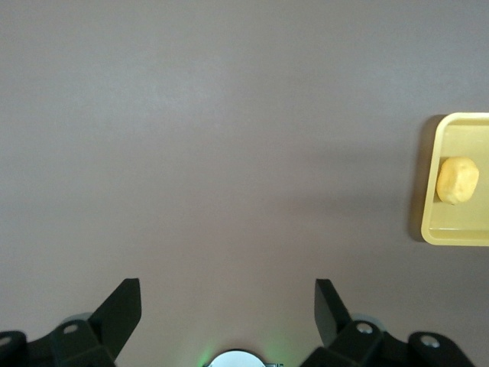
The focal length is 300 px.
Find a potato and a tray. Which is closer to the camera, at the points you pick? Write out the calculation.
Potato: pixel (458, 180), depth ≈ 54.1 cm
Tray: pixel (432, 229), depth ≈ 60.9 cm
Compare the depths: 54.1 < 60.9
Closer: potato
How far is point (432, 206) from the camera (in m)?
0.585
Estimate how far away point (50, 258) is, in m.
0.668
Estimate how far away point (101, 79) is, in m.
0.571
